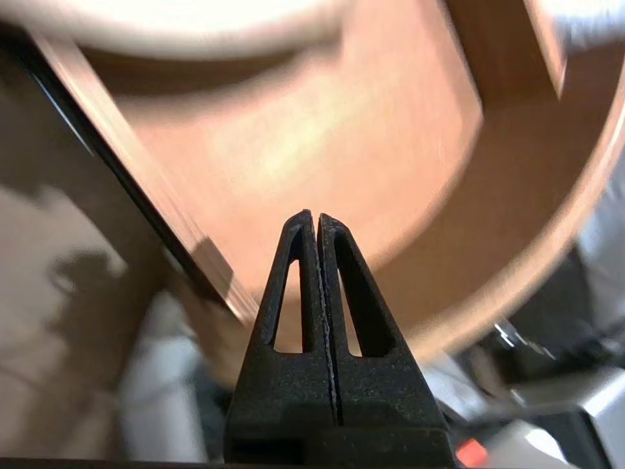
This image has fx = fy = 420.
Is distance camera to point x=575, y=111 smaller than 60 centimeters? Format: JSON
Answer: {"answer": true}
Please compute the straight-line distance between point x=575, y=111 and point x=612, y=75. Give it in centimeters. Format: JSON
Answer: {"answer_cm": 2.5}
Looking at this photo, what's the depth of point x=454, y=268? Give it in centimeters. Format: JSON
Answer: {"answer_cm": 26.3}
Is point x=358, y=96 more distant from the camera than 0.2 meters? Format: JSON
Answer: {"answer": true}
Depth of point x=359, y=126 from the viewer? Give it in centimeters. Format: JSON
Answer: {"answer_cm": 29.0}
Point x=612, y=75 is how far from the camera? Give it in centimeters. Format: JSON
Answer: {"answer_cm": 25.2}
